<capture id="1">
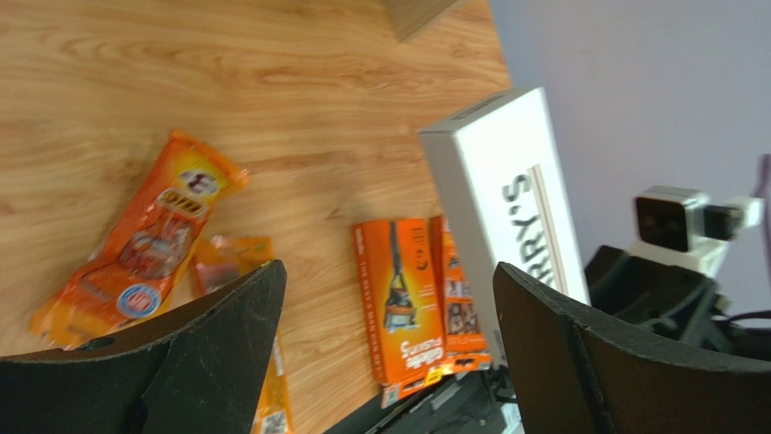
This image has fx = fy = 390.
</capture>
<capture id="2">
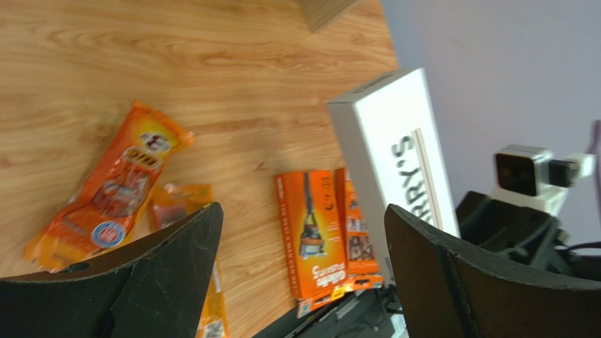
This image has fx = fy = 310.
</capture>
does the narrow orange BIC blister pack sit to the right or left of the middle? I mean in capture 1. left
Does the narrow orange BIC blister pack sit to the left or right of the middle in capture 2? left
